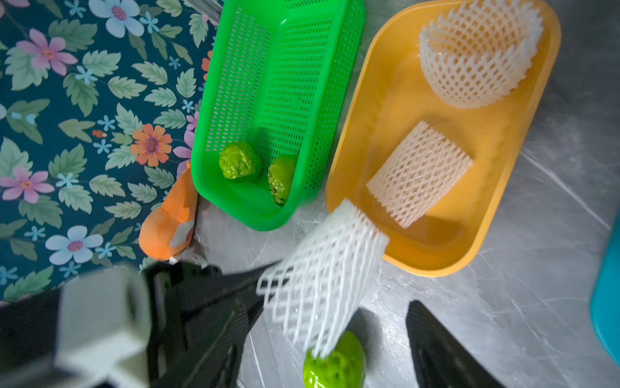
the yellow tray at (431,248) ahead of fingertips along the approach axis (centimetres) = 13.4
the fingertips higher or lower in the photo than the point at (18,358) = higher
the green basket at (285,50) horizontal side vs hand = left
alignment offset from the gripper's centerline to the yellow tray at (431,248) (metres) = right: 0.127, down: 0.081
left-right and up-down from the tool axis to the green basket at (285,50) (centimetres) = left: 7.1, up: 12.4
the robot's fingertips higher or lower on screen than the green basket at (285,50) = lower
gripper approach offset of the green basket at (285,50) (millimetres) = 424
